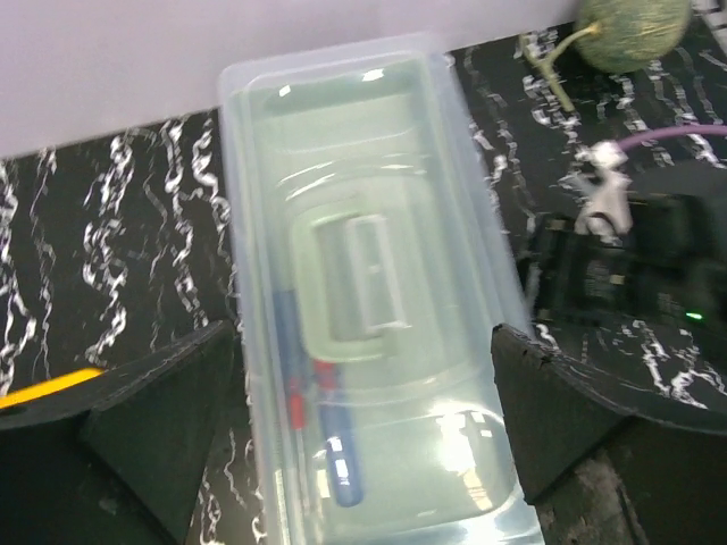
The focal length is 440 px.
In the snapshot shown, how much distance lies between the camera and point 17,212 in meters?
0.563

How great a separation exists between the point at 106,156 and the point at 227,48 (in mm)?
223

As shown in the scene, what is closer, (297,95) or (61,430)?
(61,430)

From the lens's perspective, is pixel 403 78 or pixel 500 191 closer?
pixel 403 78

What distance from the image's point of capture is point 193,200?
0.560 meters

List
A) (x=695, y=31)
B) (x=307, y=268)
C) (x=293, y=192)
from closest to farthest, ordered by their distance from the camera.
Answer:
1. (x=307, y=268)
2. (x=293, y=192)
3. (x=695, y=31)

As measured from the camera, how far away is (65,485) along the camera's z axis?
67mm

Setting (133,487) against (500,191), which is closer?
(133,487)

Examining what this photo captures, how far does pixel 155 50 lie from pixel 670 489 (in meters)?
0.585

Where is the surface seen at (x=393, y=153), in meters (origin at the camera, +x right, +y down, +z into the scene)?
(0.027, -0.116, 0.420)

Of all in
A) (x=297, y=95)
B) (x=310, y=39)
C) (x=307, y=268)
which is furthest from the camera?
(x=310, y=39)

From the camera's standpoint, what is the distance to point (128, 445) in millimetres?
84

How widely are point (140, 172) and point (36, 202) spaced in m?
0.137

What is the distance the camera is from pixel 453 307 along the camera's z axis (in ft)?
1.230

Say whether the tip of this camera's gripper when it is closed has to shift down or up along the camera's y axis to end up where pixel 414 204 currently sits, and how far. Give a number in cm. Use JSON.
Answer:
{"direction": "up", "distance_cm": 8.5}

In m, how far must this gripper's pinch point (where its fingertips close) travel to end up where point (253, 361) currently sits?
0.180

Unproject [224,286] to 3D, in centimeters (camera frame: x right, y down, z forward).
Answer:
(-16.8, 1.2, 52.7)

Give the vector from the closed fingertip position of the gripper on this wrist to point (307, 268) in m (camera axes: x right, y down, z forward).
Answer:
(-0.041, -0.025, 0.183)

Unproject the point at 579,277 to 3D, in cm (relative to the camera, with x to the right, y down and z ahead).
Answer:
(17.9, 0.1, 36.7)

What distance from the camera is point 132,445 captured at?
0.282ft

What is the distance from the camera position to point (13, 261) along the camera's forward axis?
1.785ft

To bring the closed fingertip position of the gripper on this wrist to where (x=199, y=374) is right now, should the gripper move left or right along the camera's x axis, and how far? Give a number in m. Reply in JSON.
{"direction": "left", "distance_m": 0.043}

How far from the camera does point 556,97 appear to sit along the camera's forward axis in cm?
58.7

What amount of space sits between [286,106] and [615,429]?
1.224ft

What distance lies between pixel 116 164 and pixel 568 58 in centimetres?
62.6

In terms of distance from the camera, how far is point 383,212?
1.310 ft

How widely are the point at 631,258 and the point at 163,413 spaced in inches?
13.15
